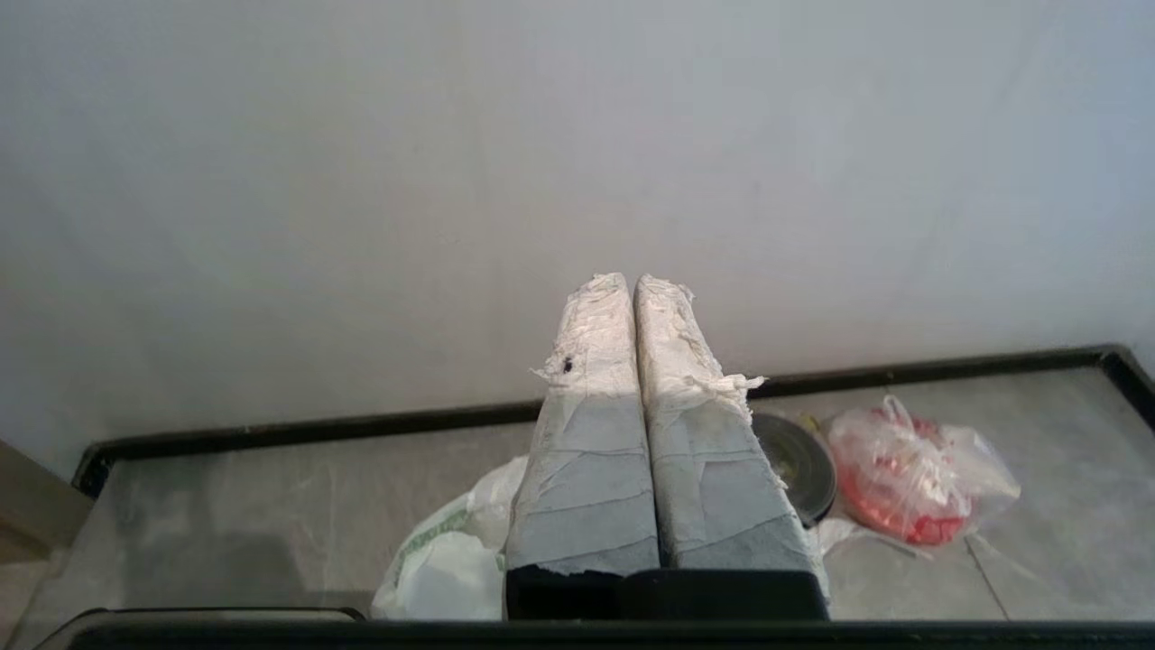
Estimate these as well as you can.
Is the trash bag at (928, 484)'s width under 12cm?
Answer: nope
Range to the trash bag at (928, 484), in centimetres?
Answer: The range from the camera to the trash bag at (928, 484) is 73.3cm.
